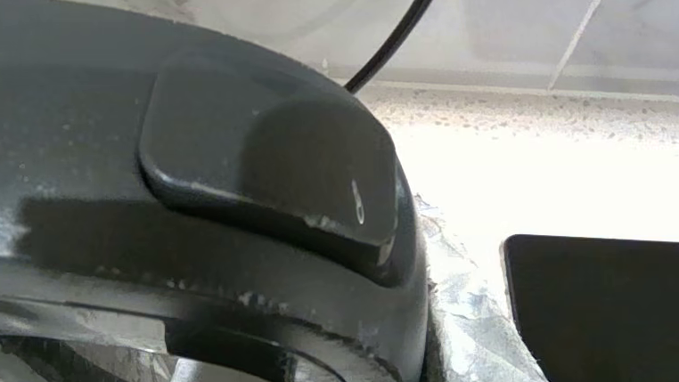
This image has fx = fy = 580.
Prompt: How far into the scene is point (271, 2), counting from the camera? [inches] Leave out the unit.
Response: 11.1

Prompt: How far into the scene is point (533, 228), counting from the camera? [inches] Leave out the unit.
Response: 13.5

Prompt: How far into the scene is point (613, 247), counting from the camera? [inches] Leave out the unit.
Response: 13.2

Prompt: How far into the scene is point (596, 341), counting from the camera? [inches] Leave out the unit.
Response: 11.9

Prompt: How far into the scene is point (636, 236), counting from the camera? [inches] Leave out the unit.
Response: 13.6

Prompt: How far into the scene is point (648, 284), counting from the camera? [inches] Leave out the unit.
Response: 12.7

